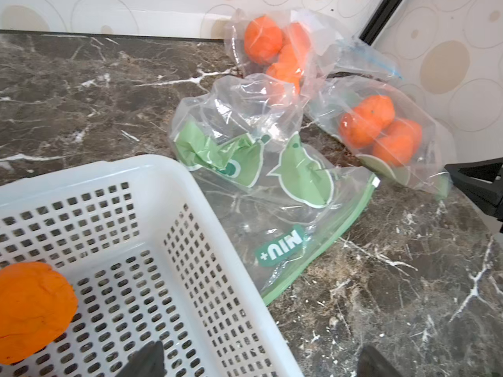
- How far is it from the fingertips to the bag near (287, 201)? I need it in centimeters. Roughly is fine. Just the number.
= 25
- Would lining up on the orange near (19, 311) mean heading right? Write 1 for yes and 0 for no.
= 0
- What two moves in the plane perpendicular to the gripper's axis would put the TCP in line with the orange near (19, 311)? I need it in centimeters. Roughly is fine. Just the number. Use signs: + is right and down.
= (-18, 6)
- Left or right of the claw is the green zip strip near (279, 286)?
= right
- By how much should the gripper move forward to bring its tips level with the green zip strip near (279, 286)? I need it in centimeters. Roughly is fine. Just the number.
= 18
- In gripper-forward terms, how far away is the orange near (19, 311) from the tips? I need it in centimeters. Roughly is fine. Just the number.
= 8
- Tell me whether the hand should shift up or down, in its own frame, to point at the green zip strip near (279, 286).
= down
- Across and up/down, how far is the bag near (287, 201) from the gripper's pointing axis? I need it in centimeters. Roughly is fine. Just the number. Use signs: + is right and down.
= (4, 5)
